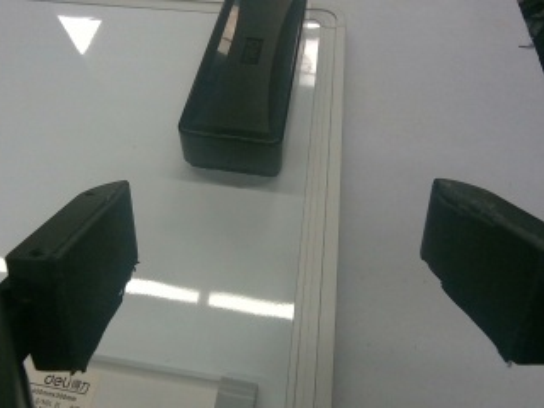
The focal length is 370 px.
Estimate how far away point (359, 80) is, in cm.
23.7
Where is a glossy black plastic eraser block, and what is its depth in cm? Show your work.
Pixel: (232, 124)
Edges: (198, 75), (291, 89)
Apparent size = sqrt((291 - 198)**2 + (89 - 75)**2) = 94 px
Physical size ~ 4.8 cm
Depth = focal length * physical size / apparent size = 370 * 4.8 / 94 = 18.9 cm
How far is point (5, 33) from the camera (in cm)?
25.6
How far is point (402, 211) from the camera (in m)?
0.186
